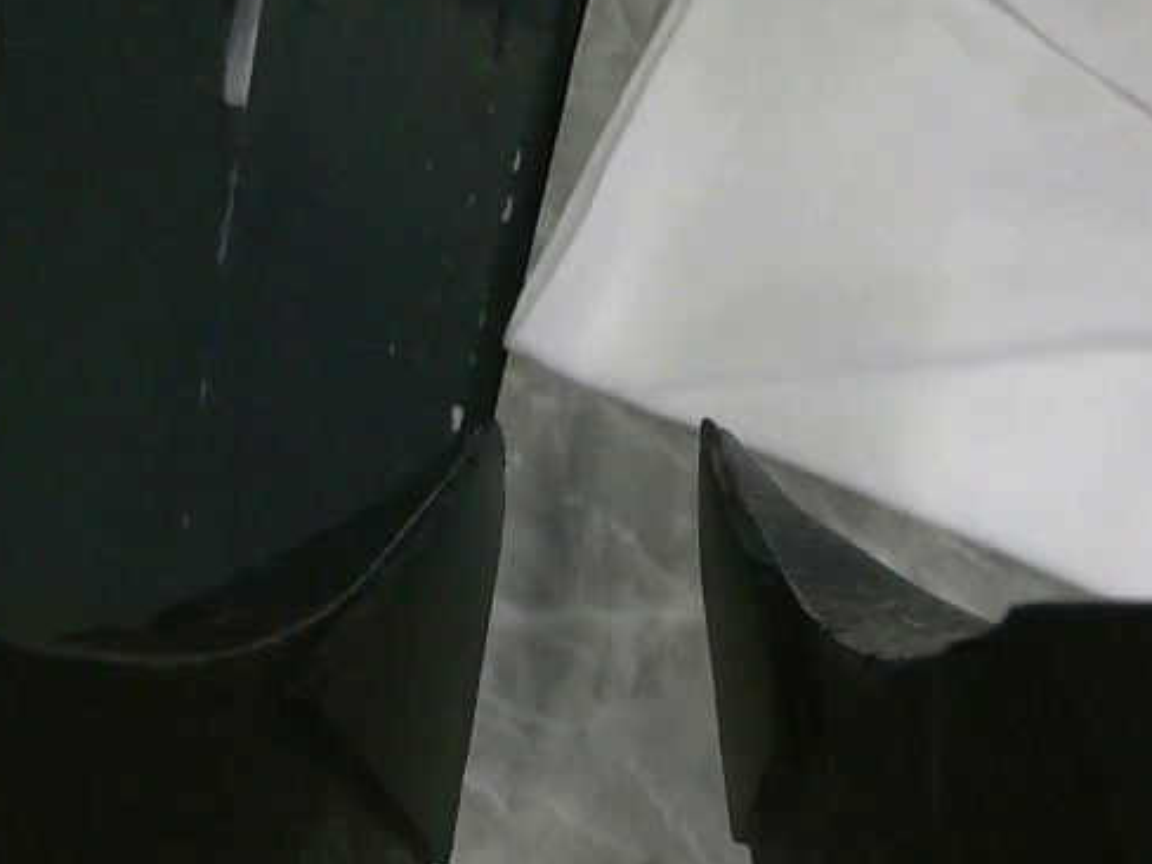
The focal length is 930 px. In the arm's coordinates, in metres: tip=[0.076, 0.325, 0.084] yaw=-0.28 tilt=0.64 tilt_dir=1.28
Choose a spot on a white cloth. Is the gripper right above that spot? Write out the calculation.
White cloth: at (971, 199)
Going straight down, the gripper lands at: (609, 343)
Error right in the image ≈ 0.084 m
Error up in the image ≈ 0.034 m
Image right, in the arm's axes = (cos(yaw), sin(yaw)) = (cos(-0.28), sin(-0.28)) = (0.961, -0.276)
Image up, in the arm's axes = (-sin(yaw), cos(yaw)) = (0.276, 0.961)
Move = error right × image right + error up × image up = 0.084 × (0.961, -0.276) + 0.034 × (0.276, 0.961) = (0.090, 0.009) m
Target = tip + move = (0.076, 0.325) + (0.090, 0.009) = (0.166, 0.334) m
Distance to move = √(0.090² + 0.009²) = 0.090 m
Lined up (within 0.02 m)? 0.090 ≥ 0.02, so no
